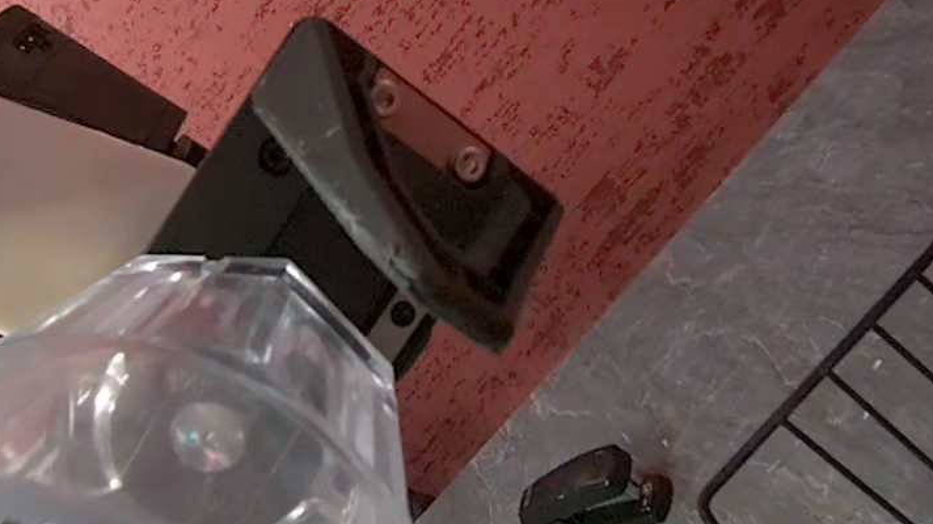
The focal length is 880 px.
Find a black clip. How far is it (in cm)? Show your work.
Pixel: (595, 497)
Edge pixels: (521, 506), (668, 479)
Size in the image = sqrt((668 - 521)^2 + (506 - 479)^2) = 149 px
Actual size: about 9.8 cm
Distance = focal length * actual size / size in the image = 880 * 9.8 / 149 = 57.9 cm
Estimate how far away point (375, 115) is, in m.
0.156
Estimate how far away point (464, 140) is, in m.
0.179
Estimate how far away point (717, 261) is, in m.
0.648
